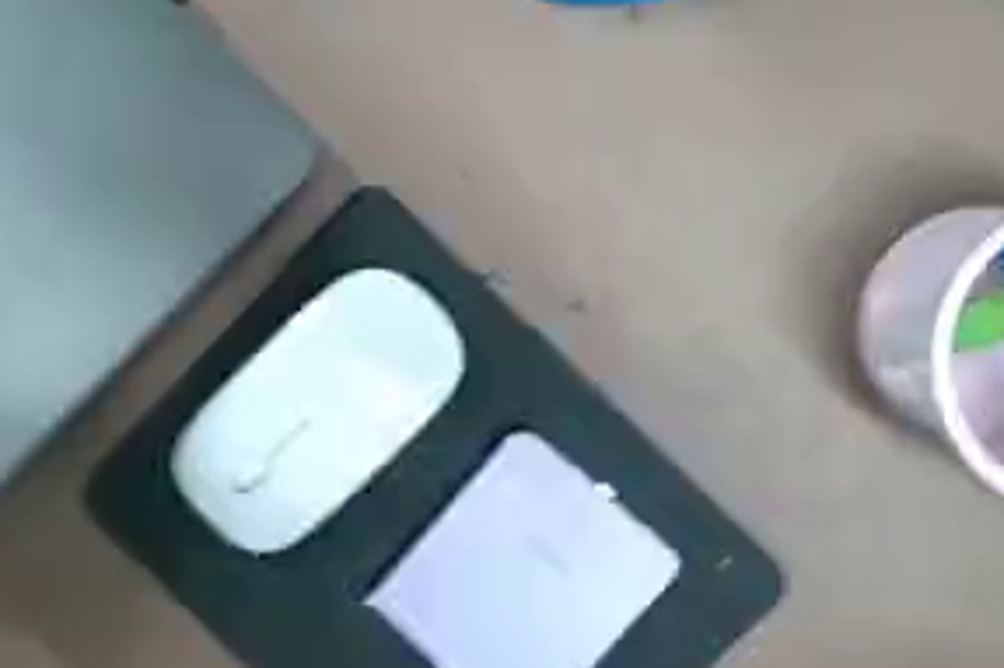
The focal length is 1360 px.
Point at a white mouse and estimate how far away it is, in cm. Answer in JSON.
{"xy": [369, 358], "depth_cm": 46.1}
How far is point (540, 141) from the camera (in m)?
0.473
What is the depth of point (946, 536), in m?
0.467
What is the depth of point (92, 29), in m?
0.455
